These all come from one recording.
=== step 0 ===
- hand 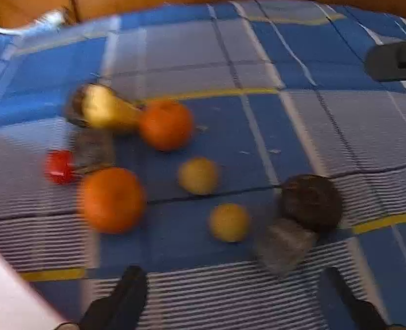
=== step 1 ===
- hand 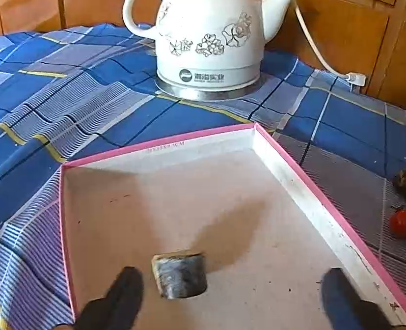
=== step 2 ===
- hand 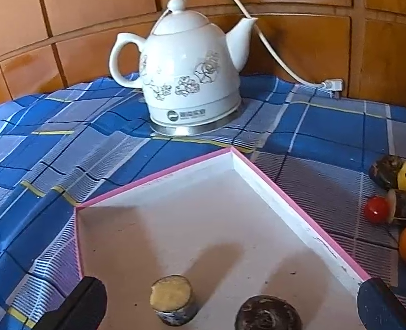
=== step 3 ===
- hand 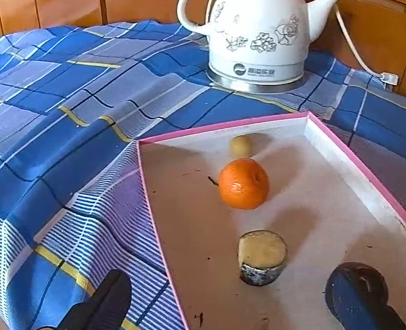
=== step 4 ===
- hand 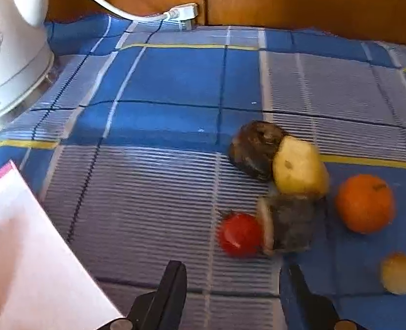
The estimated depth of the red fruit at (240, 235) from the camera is 16.1 cm.
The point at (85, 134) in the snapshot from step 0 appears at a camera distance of 20.0 cm.
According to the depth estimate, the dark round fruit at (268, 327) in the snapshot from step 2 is 16.6 cm from the camera.
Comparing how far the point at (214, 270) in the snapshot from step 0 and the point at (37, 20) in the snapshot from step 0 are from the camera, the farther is the point at (37, 20) in the snapshot from step 0.
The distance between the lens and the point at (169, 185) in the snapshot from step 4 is 20.9 cm.
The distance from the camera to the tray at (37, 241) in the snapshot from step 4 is 17.9 cm.
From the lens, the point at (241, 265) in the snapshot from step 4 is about 17.0 cm away.
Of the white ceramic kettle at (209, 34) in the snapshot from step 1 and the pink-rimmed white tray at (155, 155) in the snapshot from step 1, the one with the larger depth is the white ceramic kettle.
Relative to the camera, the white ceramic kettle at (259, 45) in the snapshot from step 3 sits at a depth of 36.7 cm.
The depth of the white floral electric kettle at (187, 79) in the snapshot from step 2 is 39.4 cm.
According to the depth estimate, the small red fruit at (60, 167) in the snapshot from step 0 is 19.9 cm from the camera.
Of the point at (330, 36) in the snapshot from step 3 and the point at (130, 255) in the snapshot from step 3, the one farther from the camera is the point at (330, 36) in the snapshot from step 3.
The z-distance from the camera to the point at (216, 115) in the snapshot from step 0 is 25.8 cm.
